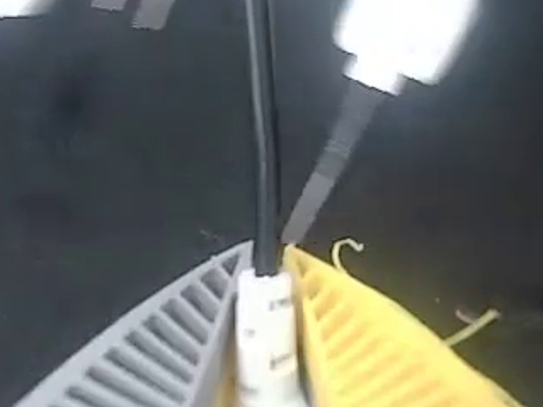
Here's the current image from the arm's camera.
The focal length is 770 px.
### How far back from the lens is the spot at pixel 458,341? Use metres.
roughly 0.26 metres

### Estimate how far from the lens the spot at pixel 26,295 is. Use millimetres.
roughly 263 millimetres

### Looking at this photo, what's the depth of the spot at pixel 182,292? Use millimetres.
roughly 116 millimetres

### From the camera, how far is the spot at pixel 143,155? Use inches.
roughly 10 inches

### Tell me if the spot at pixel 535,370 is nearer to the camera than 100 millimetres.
no

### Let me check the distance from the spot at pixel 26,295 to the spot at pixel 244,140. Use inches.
roughly 4 inches

